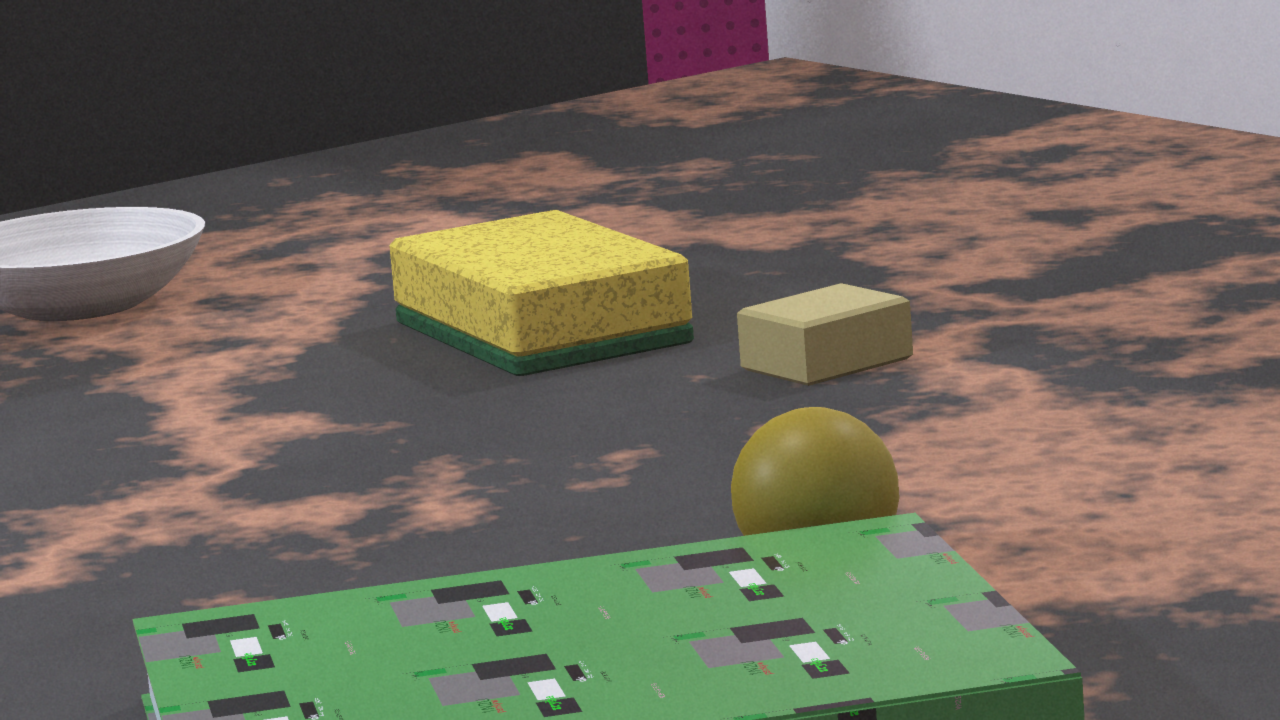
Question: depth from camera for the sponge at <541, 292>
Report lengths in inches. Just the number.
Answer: 48.5

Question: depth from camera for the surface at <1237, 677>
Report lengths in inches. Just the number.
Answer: 35.9

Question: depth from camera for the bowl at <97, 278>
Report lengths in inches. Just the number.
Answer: 52.6

